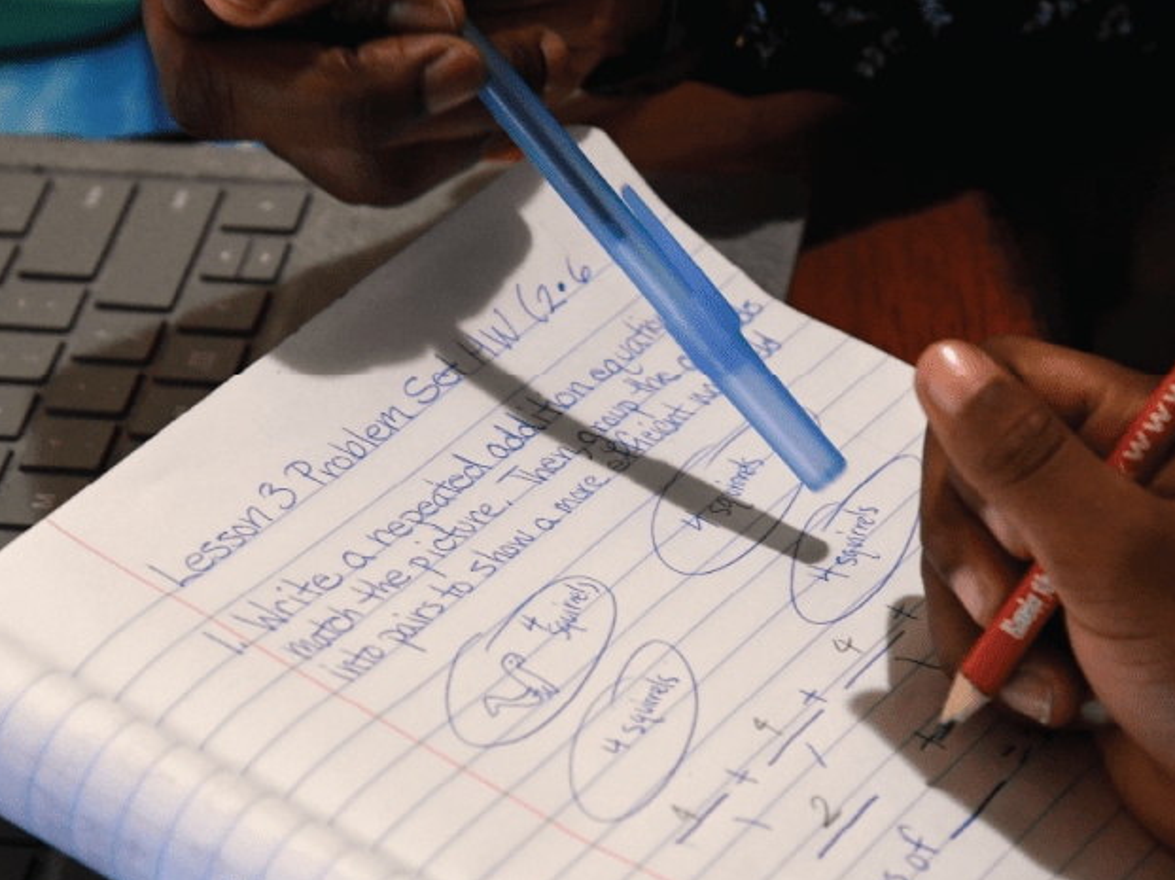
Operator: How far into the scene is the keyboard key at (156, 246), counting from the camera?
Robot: Roughly 17.0 inches
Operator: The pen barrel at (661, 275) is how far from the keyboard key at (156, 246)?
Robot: Roughly 5.0 inches
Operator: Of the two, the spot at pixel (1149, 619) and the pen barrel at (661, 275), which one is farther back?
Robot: The pen barrel at (661, 275)
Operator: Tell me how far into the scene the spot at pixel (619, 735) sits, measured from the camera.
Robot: Roughly 13.0 inches
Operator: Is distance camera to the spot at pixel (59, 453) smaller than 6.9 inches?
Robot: No
